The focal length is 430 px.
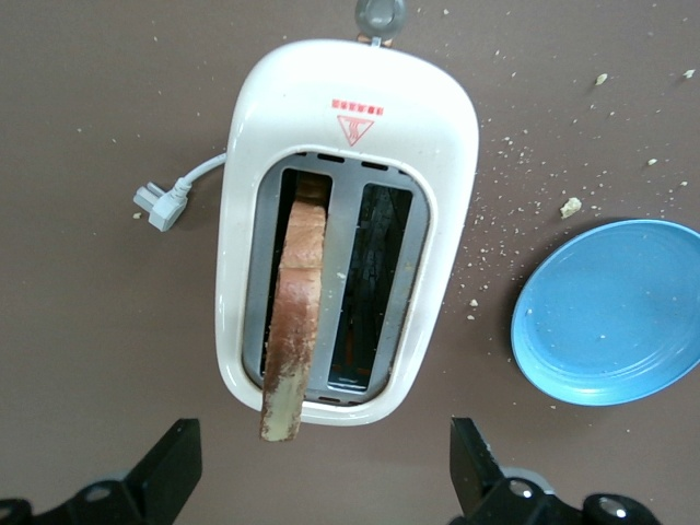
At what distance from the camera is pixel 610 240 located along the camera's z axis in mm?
375

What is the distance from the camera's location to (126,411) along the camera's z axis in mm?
470

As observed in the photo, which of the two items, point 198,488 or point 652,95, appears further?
point 198,488

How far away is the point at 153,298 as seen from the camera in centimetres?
41.3

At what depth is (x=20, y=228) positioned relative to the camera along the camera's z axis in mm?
387

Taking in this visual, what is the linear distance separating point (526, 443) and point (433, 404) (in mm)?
124

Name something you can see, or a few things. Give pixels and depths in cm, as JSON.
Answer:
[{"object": "toast", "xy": [296, 318], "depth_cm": 16.3}]

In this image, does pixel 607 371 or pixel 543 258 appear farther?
pixel 607 371

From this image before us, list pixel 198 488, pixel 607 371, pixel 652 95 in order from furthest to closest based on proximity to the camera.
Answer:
pixel 198 488 → pixel 607 371 → pixel 652 95

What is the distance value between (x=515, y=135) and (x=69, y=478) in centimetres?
62.6

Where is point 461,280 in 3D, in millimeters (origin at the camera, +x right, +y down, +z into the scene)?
(102, 13, 403)

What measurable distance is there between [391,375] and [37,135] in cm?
35.4

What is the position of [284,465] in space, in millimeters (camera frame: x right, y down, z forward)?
(-81, 234, 499)

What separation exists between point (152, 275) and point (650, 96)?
0.459 metres

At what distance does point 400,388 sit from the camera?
0.841ft

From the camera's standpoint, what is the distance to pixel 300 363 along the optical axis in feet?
0.546

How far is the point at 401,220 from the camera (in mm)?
223

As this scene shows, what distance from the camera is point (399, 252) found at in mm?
228
